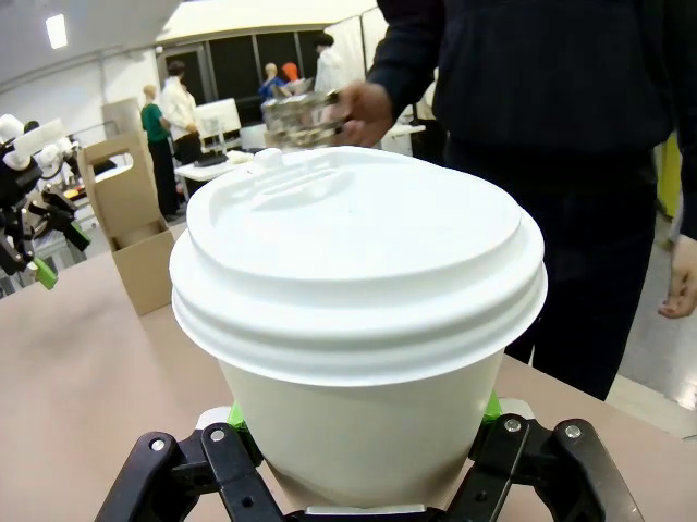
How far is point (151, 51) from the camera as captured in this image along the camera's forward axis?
5134 millimetres

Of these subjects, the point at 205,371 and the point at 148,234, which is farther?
the point at 148,234

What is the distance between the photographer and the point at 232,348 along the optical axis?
0.07 metres

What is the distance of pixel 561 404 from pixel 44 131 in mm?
541

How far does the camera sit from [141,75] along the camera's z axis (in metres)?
5.15

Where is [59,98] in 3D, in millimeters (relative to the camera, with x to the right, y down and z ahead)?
(-4314, -2570, 4395)

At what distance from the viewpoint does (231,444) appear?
0.09m

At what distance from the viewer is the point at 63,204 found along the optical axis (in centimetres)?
42.4

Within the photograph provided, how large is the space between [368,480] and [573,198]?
0.38 meters

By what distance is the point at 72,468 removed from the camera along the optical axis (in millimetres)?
234

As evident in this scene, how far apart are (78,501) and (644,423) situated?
40.3 centimetres

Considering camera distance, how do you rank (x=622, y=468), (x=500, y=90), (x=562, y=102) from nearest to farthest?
(x=622, y=468) < (x=562, y=102) < (x=500, y=90)

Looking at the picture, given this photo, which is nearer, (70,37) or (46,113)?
(70,37)

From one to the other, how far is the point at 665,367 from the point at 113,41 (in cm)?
674.4

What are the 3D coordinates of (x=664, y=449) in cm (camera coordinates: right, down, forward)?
(20.4, 11.6, 17.7)

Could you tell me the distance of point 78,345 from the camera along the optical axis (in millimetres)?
410

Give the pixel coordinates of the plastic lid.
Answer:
(359,245)

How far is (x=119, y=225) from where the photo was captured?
1.629ft
